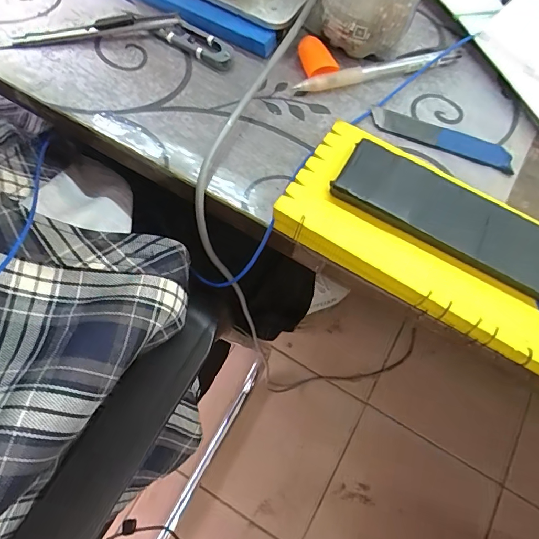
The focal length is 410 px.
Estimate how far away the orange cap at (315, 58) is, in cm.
29.8
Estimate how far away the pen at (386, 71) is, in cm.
29.7
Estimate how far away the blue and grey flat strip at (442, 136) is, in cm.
28.1
